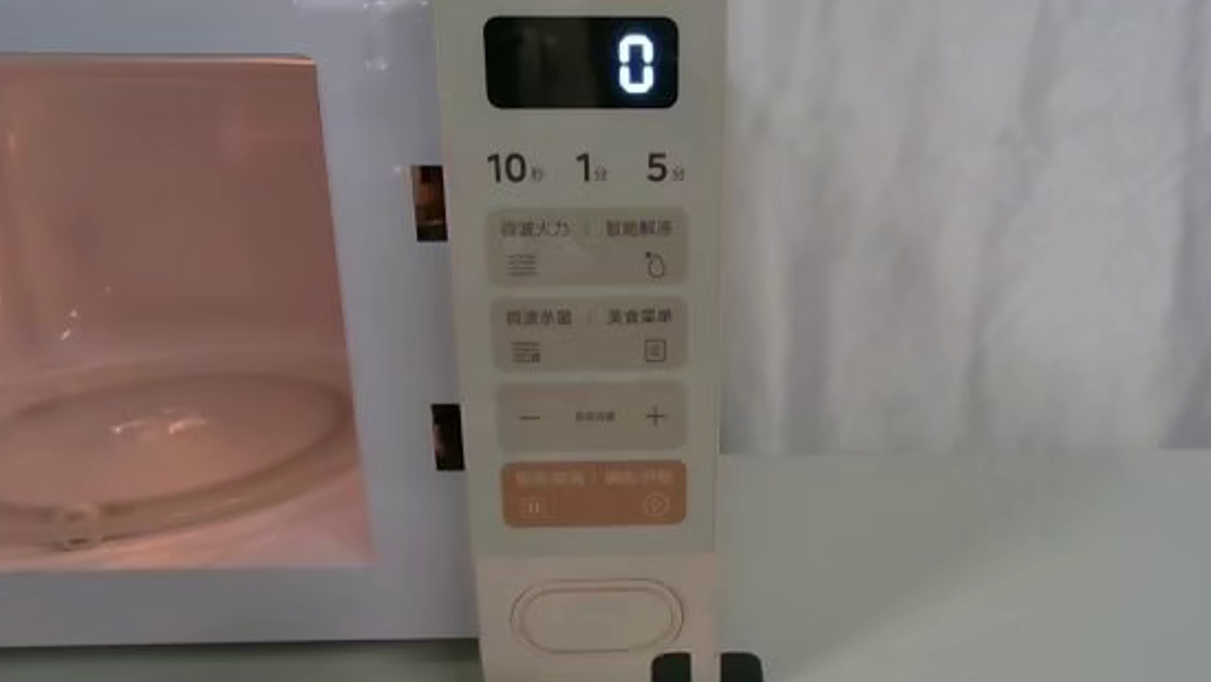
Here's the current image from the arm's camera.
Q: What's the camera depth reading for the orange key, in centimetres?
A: 27.8 centimeters.
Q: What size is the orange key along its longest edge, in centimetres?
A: 5.8 centimeters.
